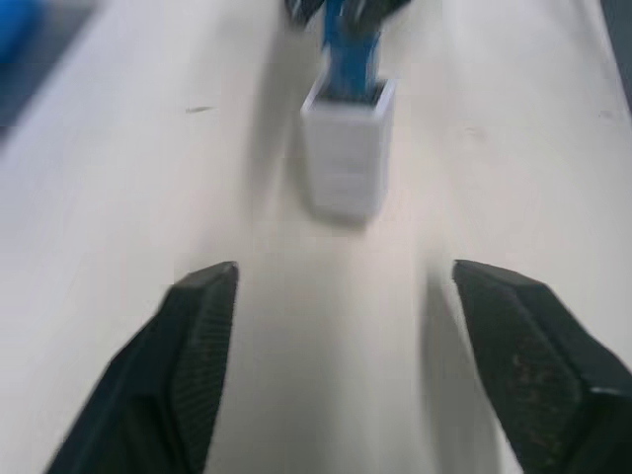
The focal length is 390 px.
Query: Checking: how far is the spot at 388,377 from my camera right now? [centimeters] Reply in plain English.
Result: From the viewpoint of this photo, the spot at 388,377 is 9.9 centimetres away.
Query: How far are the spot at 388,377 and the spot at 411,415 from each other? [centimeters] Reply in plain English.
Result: The distance from the spot at 388,377 to the spot at 411,415 is 1.0 centimetres.
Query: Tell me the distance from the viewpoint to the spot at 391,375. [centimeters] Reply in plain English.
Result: The distance from the camera to the spot at 391,375 is 9.9 centimetres.
